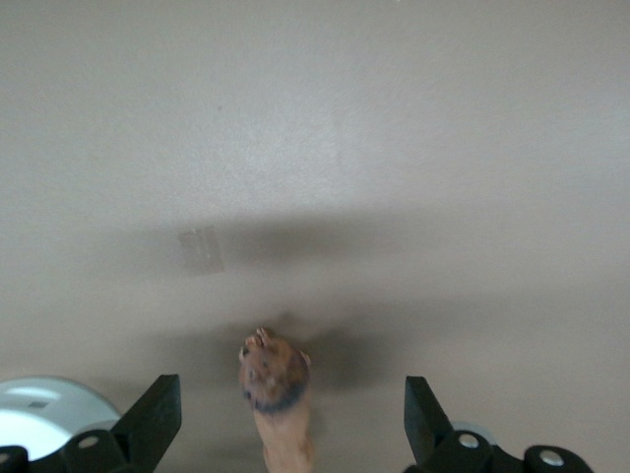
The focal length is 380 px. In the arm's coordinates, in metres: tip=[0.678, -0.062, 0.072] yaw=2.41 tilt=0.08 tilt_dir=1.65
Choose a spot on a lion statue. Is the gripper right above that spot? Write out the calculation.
Lion statue: pixel (278, 389)
Going straight down, the gripper lands at: (294, 320)
Offset right in the picture ≈ -0.010 m
Offset up in the picture ≈ -0.022 m
Picture right, in the arm's axes = (cos(yaw), sin(yaw)) = (cos(2.41), sin(2.41)) = (-0.744, 0.668)
Picture up, in the arm's axes = (-sin(yaw), cos(yaw)) = (-0.668, -0.744)
Move = offset right × picture right + offset up × picture up = -0.010 × (-0.744, 0.668) + (-0.022) × (-0.668, -0.744) = (0.022, 0.010) m
Goal = tip + move = (0.678, -0.062) + (0.022, 0.010) = (0.700, -0.052) m
Length of the move = √(0.022² + 0.010²) = 0.024 m
Lined up (within 0.02 m)? 0.024 ≥ 0.02, so no
